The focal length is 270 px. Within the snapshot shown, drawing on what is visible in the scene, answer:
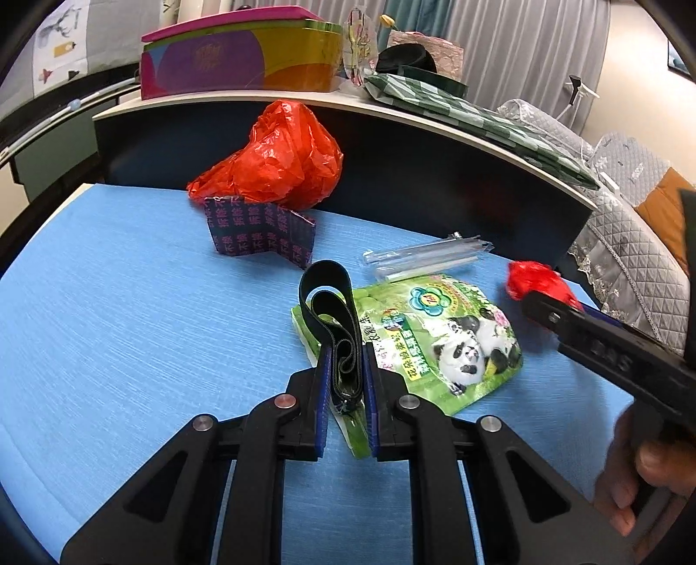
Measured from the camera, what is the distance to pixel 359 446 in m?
0.111

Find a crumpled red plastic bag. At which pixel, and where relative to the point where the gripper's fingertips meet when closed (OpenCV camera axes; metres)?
[279,157], offset (-0.036, -0.101, -0.004)

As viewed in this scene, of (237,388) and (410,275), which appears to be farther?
(410,275)

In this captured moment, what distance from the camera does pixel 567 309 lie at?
0.109 metres

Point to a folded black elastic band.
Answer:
(329, 300)

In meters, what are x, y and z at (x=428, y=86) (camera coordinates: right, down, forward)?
(0.132, -0.325, 0.339)

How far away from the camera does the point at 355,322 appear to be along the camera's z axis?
11.9 cm

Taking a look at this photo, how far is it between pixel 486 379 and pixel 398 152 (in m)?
0.173

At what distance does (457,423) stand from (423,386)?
65 mm

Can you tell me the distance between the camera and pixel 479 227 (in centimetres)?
22.3

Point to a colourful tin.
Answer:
[239, 57]

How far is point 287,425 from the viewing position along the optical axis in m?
0.067

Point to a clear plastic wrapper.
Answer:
(426, 257)

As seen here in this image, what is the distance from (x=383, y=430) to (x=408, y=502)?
7.2cm

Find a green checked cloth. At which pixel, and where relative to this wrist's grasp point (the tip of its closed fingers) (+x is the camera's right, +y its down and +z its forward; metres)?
(479,122), offset (0.110, -0.170, 0.045)

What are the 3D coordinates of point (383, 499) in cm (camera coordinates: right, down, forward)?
(1.6, 10.1, 9.4)

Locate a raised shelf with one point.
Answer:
(348, 104)

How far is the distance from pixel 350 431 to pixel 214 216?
0.494 feet

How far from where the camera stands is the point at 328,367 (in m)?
0.096

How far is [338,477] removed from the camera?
0.099m

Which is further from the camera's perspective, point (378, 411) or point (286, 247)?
point (286, 247)

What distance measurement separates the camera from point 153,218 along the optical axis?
0.631 ft

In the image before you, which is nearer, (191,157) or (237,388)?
(237,388)
